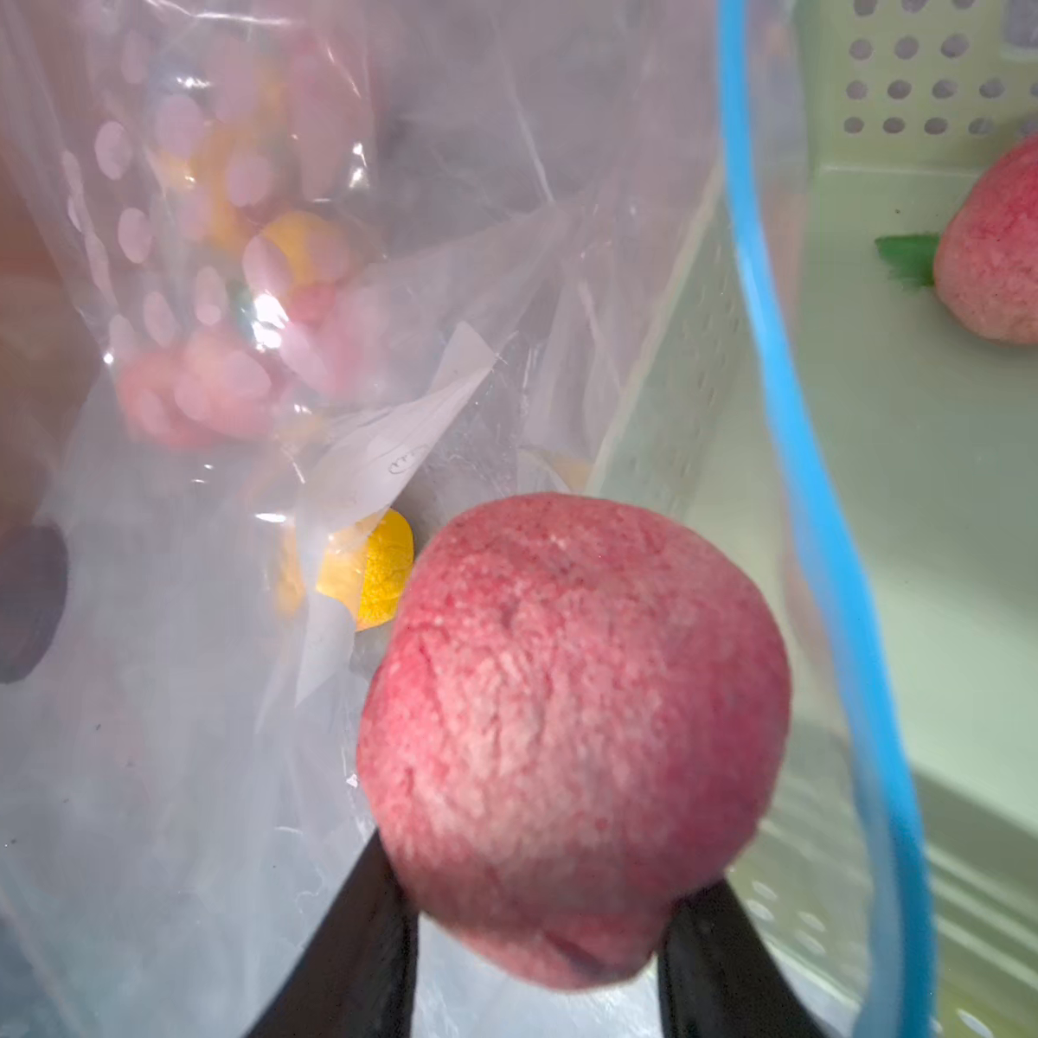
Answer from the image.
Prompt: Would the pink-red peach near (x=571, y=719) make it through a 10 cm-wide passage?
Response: Yep.

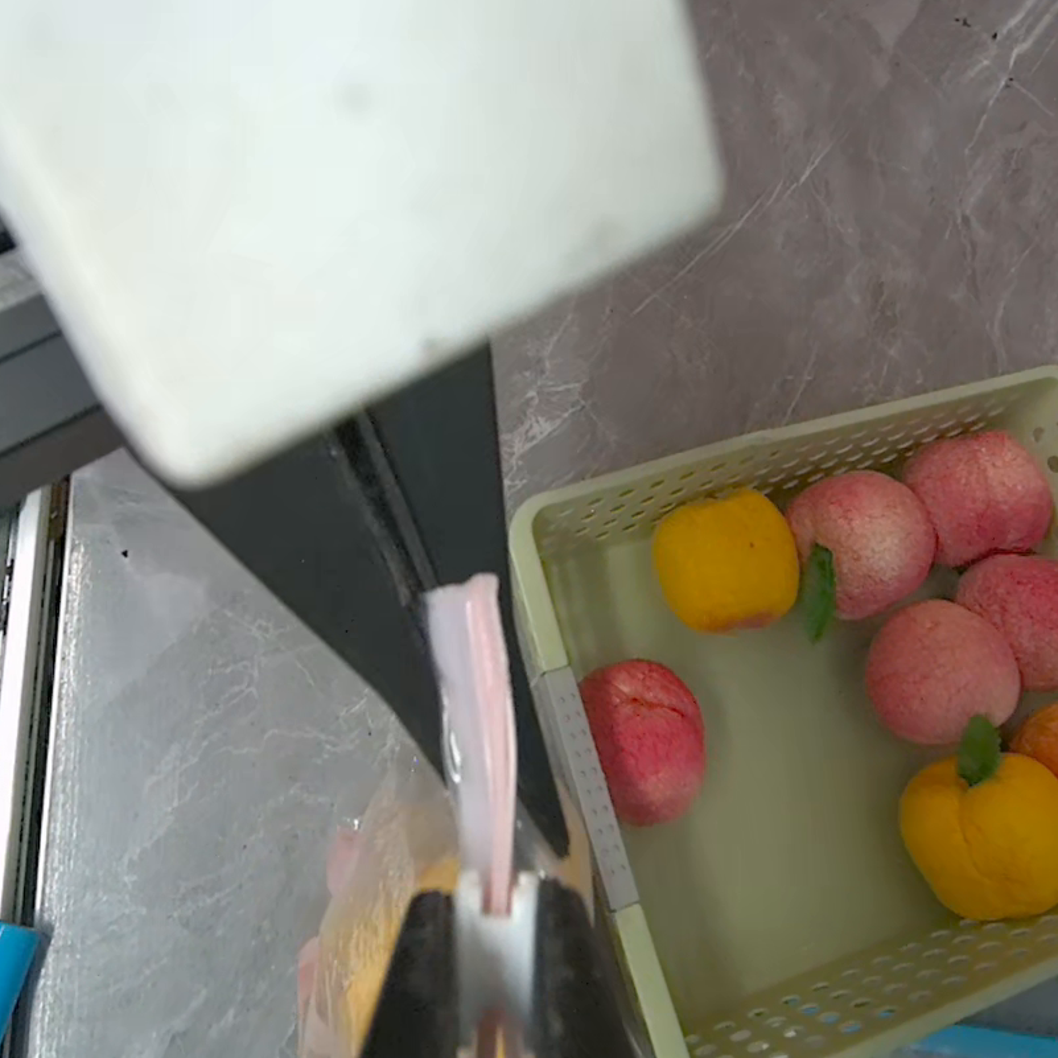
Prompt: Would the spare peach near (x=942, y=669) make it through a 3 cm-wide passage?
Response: Nope.

